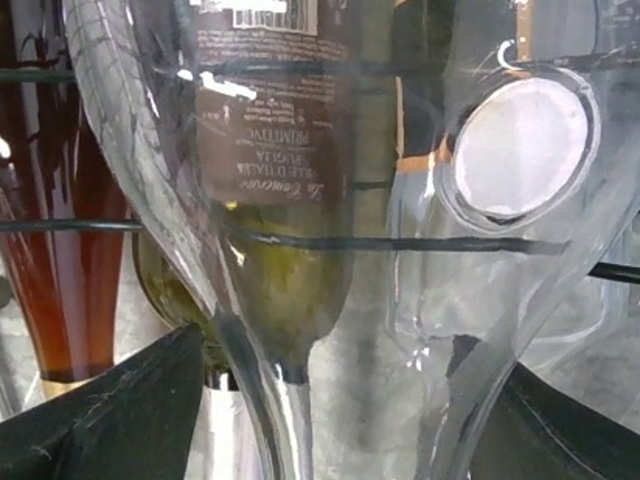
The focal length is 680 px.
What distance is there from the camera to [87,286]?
0.890 ft

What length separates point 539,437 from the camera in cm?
8.2

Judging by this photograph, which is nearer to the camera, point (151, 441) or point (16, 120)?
point (151, 441)

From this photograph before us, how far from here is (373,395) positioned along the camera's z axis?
10.7cm

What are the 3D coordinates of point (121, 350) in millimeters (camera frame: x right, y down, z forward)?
(-97, 55, 335)

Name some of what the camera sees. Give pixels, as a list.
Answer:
- clear bottle (365,199)

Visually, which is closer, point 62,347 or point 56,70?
point 56,70

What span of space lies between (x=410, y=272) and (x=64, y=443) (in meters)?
0.054

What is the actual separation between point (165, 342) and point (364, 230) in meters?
0.049

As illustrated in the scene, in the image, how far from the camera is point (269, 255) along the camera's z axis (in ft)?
0.334

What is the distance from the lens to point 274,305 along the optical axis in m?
0.103

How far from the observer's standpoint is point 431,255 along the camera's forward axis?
0.104 meters

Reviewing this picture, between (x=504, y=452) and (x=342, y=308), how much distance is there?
0.032 meters

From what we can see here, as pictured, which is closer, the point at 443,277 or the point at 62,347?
the point at 443,277

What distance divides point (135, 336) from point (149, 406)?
0.750 feet

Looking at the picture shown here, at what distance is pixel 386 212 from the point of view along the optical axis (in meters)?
0.102

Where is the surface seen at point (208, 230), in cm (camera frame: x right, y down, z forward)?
(-1.6, -0.1, 10.1)

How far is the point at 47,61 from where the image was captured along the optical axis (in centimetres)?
23.9
